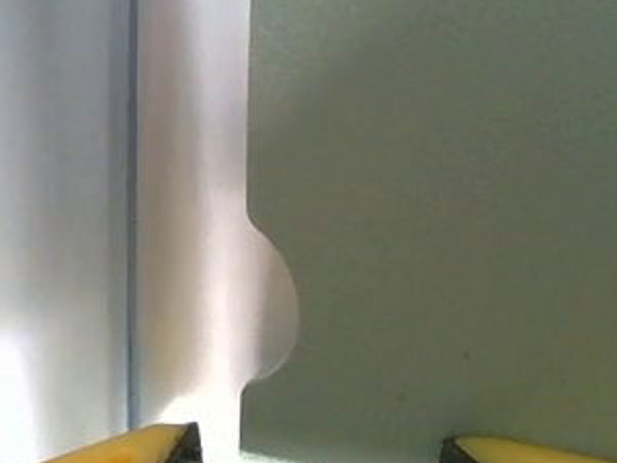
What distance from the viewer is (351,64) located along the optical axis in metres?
0.078

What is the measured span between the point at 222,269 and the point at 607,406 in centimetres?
4.6

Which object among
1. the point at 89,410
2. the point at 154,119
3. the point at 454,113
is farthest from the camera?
the point at 89,410

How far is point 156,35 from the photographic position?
0.302ft

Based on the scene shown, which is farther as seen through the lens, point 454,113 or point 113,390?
point 113,390

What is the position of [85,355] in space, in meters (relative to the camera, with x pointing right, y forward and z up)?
(-0.031, 0.113, -0.017)

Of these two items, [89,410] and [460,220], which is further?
[89,410]

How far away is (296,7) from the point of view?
0.078 m

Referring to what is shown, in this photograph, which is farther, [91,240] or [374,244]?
[91,240]

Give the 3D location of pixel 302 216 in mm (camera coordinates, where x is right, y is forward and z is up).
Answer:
(-1, 85, 2)

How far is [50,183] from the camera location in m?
0.105

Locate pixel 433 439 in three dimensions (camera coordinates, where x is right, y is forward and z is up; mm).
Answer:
(14, 90, -23)

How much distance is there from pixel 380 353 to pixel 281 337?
0.015 meters

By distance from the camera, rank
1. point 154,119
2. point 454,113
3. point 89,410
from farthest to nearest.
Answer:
point 89,410
point 154,119
point 454,113

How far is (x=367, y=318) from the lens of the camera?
0.087 metres

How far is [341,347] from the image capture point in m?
0.089

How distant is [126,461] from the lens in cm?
8.3

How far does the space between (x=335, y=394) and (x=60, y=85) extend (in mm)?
50

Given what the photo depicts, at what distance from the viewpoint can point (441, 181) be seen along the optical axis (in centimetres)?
7.9

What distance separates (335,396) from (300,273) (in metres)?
0.015

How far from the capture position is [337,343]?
0.089 m

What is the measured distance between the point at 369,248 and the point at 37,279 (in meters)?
0.051
